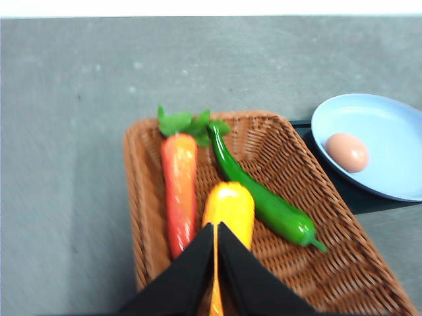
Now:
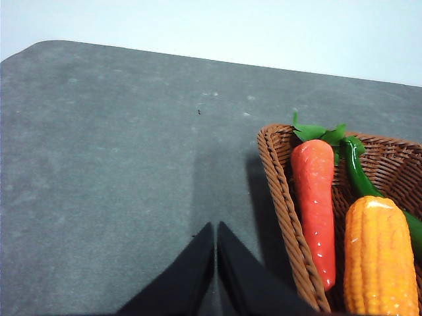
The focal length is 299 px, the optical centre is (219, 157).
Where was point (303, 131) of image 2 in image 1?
[169, 125]
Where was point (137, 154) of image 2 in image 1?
[10, 169]
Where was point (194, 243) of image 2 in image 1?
on the gripper
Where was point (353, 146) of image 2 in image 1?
[217, 131]
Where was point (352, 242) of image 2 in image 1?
hidden
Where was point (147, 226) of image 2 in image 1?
[27, 252]
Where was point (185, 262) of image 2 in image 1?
on the gripper
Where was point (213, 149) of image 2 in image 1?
[95, 143]
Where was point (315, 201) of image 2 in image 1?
[177, 200]
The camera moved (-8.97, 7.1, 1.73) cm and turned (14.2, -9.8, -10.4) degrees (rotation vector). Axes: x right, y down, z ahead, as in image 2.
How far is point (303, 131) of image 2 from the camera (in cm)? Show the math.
In image 1: (169, 125)
Lens distortion: small
Corrected for the turn = (169, 125) rotated by (-14.2, 9.8, 10.4) degrees = (220, 195)
Parallax in x = 220 - 303 = -83 px
Pixels from centre = 220 - 219 = 1 px
Depth = (focal length * move right - pixels from centre * move ahead) / parallax = (299 * (-8.97) - 1 * 1.73) / (-83) = (-2682.03 - 1.73) / (-83) = -2683.76 / (-83) = 32.3 cm
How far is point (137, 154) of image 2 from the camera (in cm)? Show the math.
In image 1: (10, 169)
Lens distortion: small
Corrected for the turn = (10, 169) rotated by (-14.2, 9.8, 10.4) degrees = (69, 209)
Parallax in x = 69 - 137 = -68 px
Pixels from centre = 69 - 219 = -150 px
Depth = (focal length * move right - pixels from centre * move ahead) / parallax = (299 * (-8.97) - (-150) * 1.73) / (-68) = (-2682.03 - (-259.5)) / (-68) = -2422.53 / (-68) = 35.6 cm
